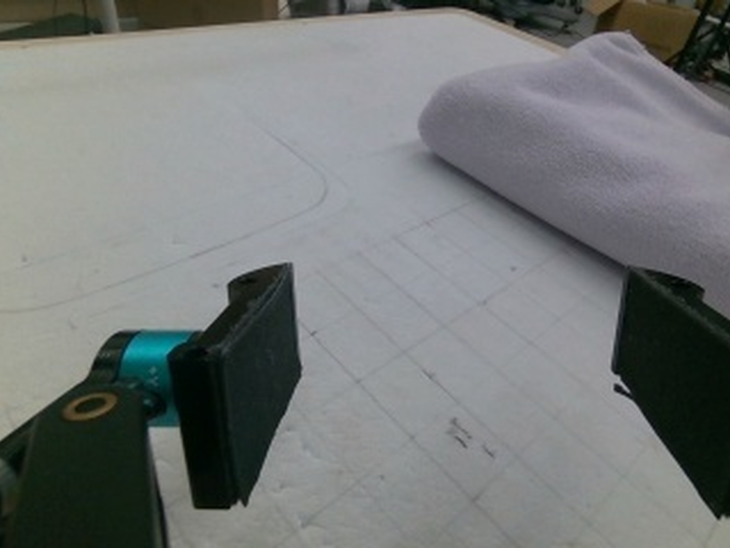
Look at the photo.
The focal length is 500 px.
Is the point at (580, 23) more distant from the camera than 540cm?
No.
Is the point at (247, 240) set back farther from the camera than the point at (7, 423)?
Yes.
Give me the depth of the point at (188, 425).
Roughly 7.0cm.
depth from camera for the point at (30, 396)
Roughly 14.1cm.
What distance separates the point at (247, 240) from the point at (153, 46)?
Roughly 21.9cm.
So how far is the point at (188, 425) from the point at (7, 423)?
Roughly 9.5cm.
The point at (384, 466) and the point at (580, 23): distance?
Roughly 384.9cm.
hey which is further back, the point at (384, 466) or the point at (153, 46)
The point at (153, 46).
